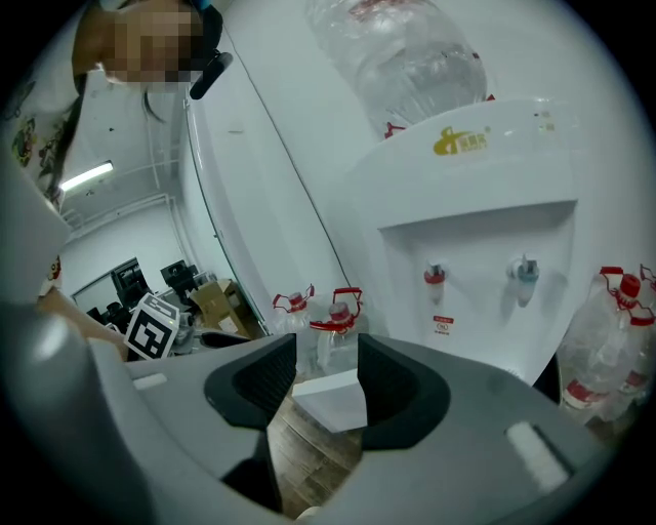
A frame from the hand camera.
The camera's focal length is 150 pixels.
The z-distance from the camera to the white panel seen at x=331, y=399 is 13.1 inches.
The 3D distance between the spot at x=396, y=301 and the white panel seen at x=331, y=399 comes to 13.2 inches.
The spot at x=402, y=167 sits 5.9 inches from the camera.
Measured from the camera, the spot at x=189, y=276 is 98.2 inches away.
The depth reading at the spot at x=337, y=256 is 24.7 inches.
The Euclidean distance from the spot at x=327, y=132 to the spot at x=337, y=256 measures 18.0 inches.
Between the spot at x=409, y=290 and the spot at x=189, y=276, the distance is 145.7 inches.
